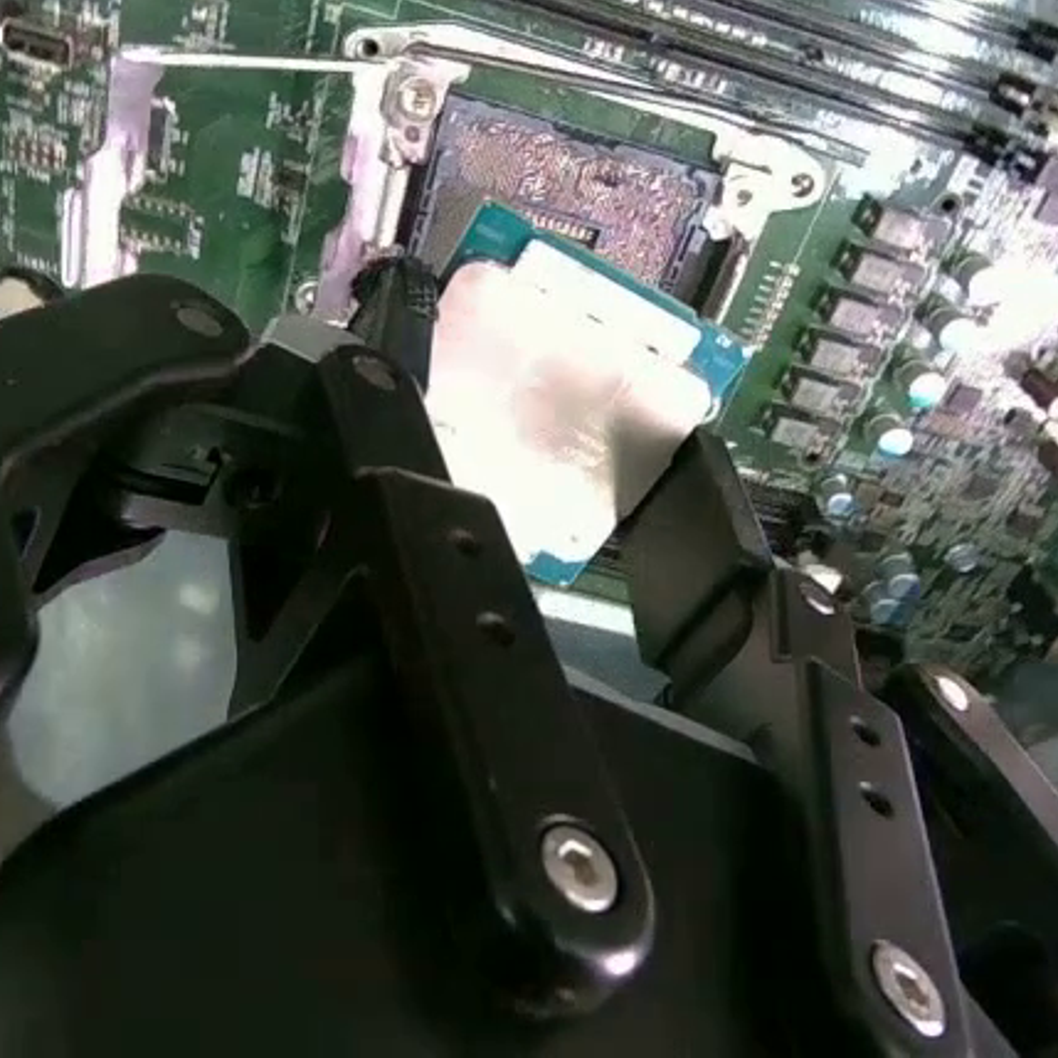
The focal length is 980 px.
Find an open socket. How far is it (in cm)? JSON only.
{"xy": [578, 181], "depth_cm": 20.6}
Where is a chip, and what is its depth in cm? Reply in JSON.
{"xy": [563, 408], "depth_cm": 15.0}
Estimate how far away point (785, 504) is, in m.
0.245
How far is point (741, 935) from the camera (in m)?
0.074
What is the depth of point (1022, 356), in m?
0.225
